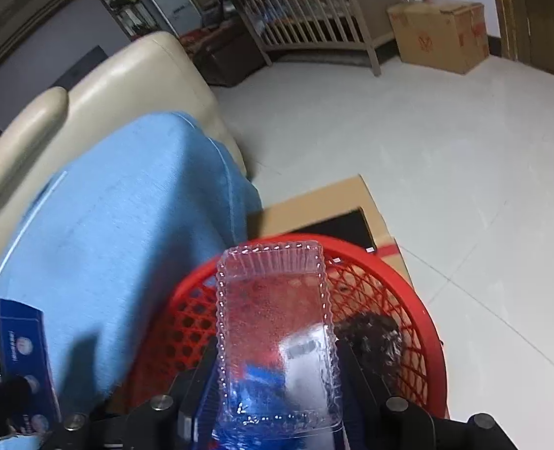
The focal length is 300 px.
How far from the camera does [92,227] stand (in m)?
0.328

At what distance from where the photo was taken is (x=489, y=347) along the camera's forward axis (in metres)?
0.545

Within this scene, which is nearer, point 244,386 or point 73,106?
point 244,386

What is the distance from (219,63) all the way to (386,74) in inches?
56.00

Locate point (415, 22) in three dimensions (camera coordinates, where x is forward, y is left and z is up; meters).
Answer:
(1.267, -0.748, 1.144)

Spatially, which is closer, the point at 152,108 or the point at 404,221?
the point at 152,108

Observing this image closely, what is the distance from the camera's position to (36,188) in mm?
706

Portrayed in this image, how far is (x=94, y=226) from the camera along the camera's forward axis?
12.89 inches

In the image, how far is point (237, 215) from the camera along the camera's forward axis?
0.381 m

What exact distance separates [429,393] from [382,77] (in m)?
1.792

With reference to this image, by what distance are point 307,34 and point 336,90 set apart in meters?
0.558

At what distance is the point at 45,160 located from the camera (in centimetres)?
69.3

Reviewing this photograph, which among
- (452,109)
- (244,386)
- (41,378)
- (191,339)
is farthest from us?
(452,109)

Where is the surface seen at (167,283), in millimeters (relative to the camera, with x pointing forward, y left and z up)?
(245, 94, -48)

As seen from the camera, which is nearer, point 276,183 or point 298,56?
point 276,183

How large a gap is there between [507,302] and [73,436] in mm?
848

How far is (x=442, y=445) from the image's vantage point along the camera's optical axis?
54mm

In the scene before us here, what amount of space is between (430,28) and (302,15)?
829 millimetres

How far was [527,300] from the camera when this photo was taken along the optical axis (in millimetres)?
562

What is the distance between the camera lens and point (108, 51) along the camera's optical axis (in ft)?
11.270

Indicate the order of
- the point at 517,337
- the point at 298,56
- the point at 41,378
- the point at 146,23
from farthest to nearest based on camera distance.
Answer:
the point at 146,23 > the point at 298,56 > the point at 517,337 > the point at 41,378

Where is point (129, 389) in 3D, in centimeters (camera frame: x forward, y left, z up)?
(19.5, 12.0, -12.8)

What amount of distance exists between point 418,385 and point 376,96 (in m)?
1.554
